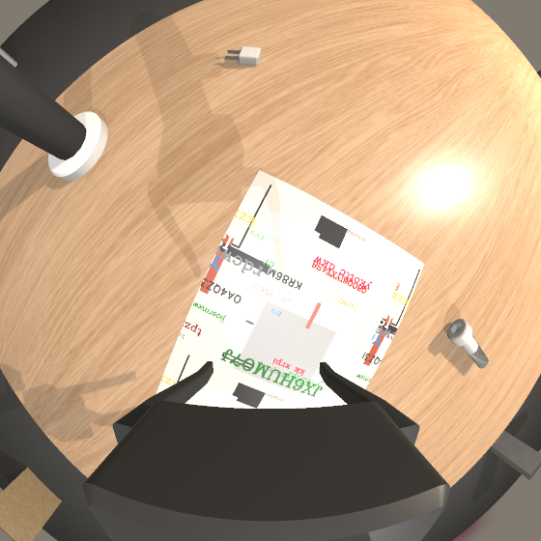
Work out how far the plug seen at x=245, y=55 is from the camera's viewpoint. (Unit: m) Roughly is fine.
0.21
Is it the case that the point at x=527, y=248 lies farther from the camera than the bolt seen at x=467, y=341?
Yes.
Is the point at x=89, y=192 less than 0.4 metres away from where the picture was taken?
Yes.
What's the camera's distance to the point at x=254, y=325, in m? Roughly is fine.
0.23
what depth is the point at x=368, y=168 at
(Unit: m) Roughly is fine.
0.24
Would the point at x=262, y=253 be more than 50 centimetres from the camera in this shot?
No.
